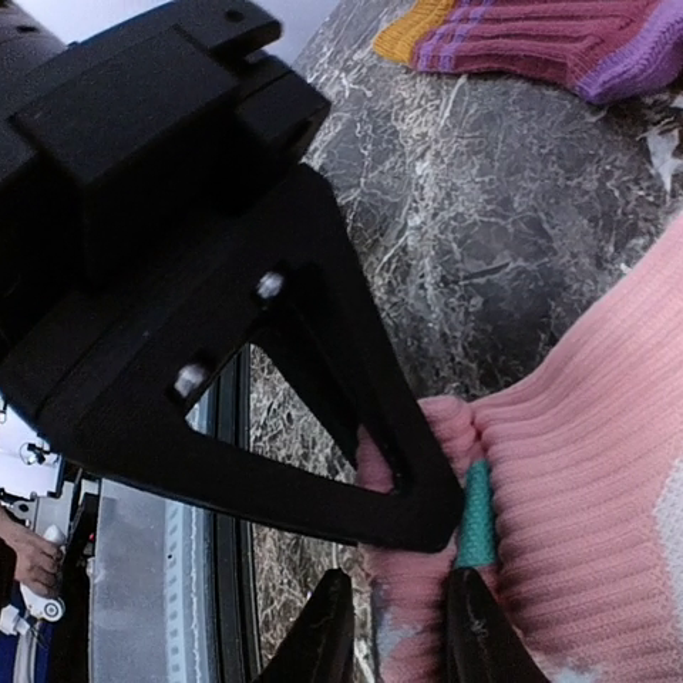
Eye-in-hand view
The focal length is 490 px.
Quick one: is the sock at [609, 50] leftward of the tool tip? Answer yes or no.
No.
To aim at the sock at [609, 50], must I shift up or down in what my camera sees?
up
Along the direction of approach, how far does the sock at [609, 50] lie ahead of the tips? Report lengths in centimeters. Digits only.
6.8
